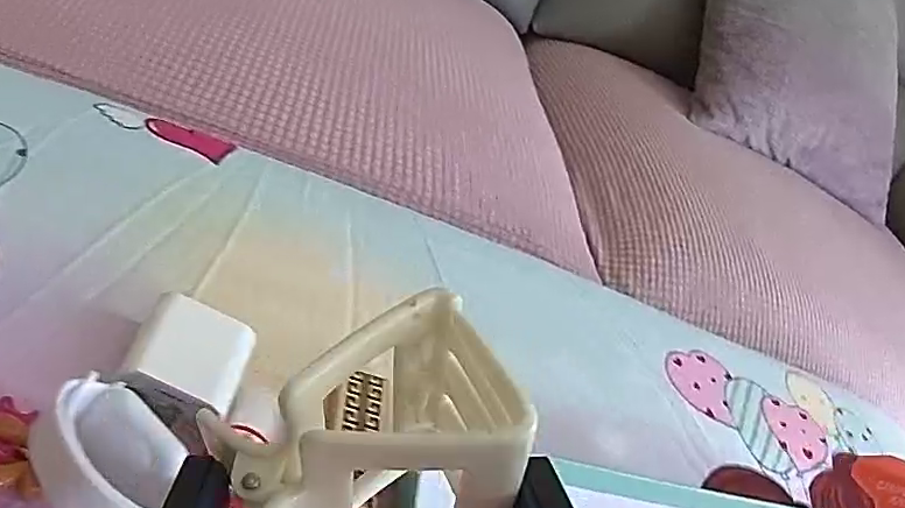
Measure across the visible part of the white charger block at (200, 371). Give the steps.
Real size ≈ 4.1 cm
Edge pixels: (136, 339), (236, 389)
Apparent size = √((236 - 136)² + (389 - 339)²) = 112 px
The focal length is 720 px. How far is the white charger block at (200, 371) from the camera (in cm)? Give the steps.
Depth = focal length · real size / apparent size = 720 · 4.1 / 112 = 26.4 cm
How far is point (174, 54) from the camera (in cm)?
45.4
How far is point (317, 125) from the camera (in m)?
0.461
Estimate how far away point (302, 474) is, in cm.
10.6
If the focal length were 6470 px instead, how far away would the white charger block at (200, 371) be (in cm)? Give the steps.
Depth = focal length · real size / apparent size = 6470 · 4.1 / 112 = 236.8 cm
